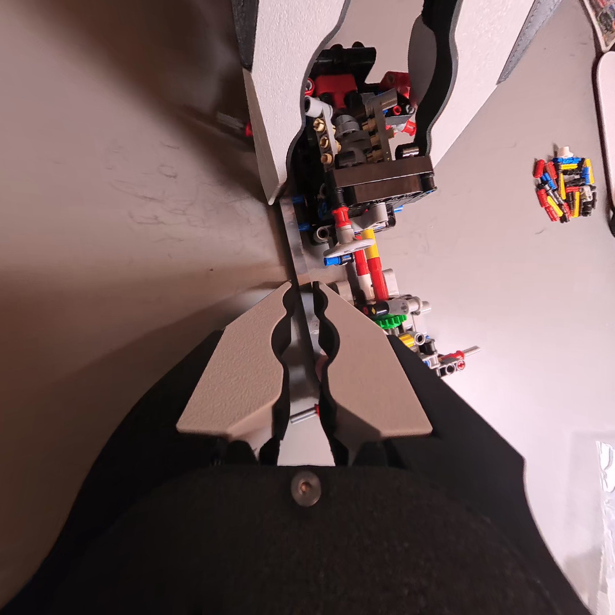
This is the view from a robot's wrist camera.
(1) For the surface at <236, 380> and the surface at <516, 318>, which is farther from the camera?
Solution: surface at <516, 318>
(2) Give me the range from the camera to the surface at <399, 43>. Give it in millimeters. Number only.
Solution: 181
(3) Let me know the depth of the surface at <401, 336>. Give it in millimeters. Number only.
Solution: 151
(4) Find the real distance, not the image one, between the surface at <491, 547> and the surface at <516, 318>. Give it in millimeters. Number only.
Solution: 232
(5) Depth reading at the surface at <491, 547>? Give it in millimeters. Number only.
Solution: 43
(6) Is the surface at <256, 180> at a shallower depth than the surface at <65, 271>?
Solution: no
